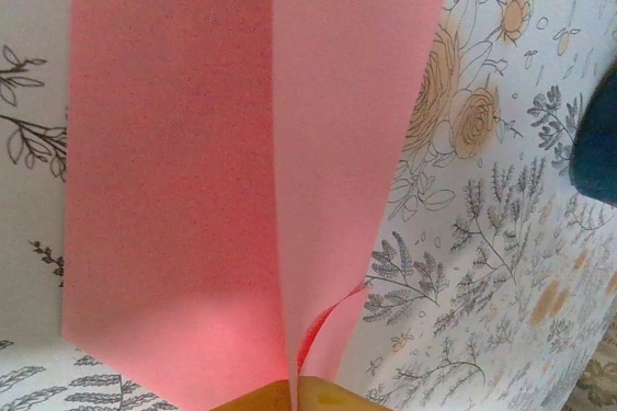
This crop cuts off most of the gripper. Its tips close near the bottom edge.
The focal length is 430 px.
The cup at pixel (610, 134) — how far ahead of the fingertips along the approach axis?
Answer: Roughly 15.4 centimeters.
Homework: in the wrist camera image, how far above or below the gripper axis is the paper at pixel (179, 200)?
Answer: That's 4.0 centimeters up, gripper frame.
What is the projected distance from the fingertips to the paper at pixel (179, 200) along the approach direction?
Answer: 1.8 centimeters ahead.
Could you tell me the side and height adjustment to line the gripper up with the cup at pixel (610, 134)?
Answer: Shift 16.4 centimeters right and 2.7 centimeters up.
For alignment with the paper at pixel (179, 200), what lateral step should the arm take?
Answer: It's 2.6 centimeters left.
